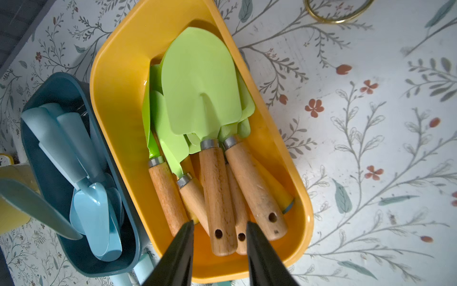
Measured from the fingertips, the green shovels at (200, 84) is 0.116 meters away.
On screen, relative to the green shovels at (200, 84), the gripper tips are lower.
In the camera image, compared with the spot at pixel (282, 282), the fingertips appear higher.
